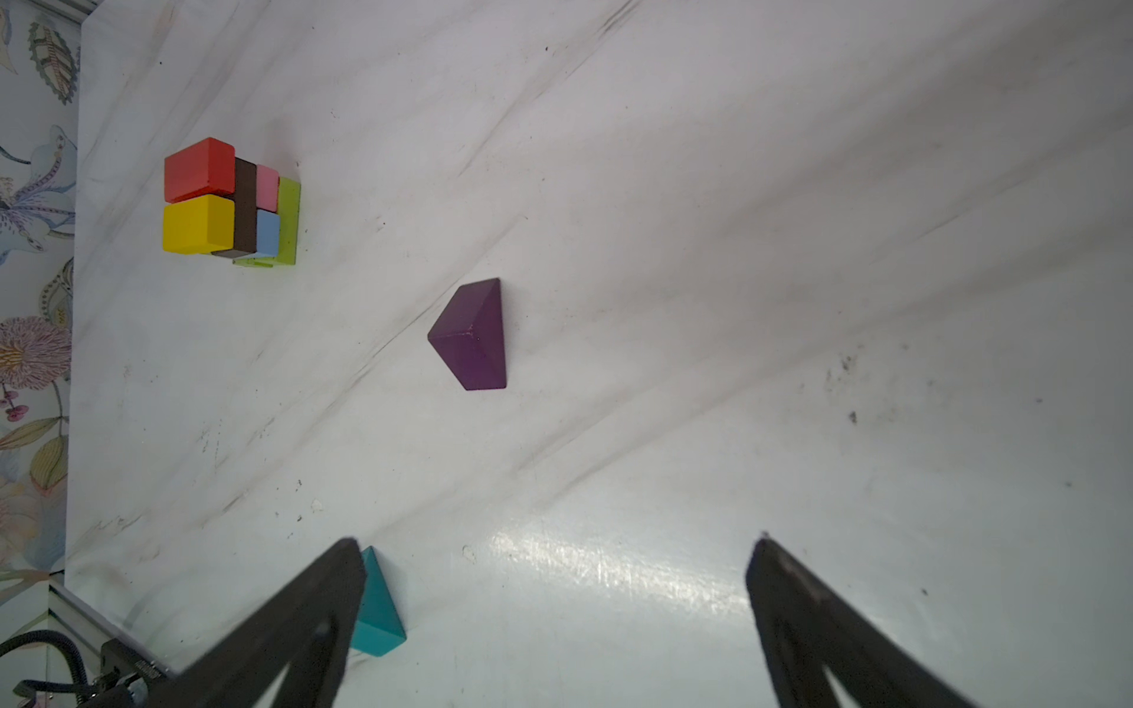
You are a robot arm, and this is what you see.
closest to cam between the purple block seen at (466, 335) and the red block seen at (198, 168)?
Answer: The purple block
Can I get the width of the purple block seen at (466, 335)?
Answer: 3.8 cm
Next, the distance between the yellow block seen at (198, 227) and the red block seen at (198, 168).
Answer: 3.7 cm
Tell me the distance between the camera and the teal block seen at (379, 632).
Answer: 23.9 cm
